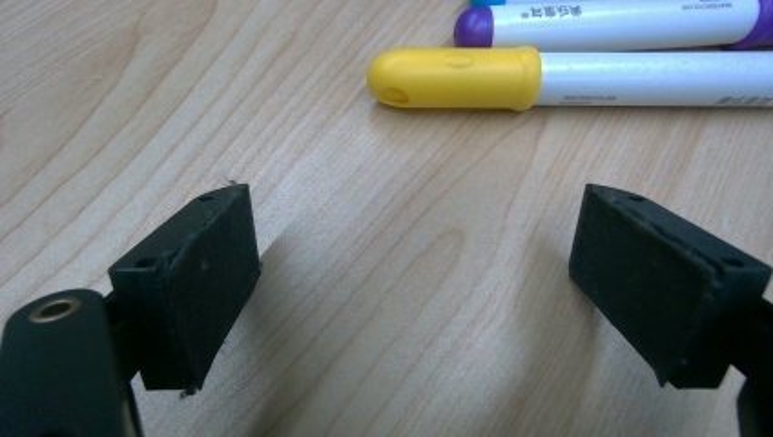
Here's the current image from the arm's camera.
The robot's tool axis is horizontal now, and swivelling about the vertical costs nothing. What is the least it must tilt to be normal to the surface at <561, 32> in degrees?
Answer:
51 deg.
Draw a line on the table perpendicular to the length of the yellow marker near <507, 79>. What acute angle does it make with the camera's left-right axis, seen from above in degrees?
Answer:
90 deg.
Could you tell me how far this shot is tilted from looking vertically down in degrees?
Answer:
24 deg.
